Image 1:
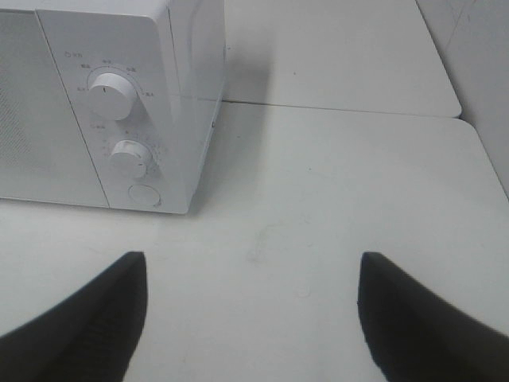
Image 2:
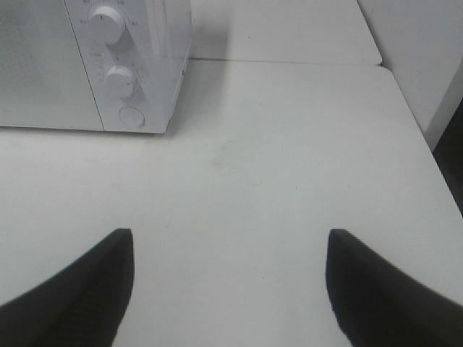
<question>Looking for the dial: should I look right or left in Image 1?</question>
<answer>left</answer>
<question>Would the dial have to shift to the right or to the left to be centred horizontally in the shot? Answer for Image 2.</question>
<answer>right</answer>
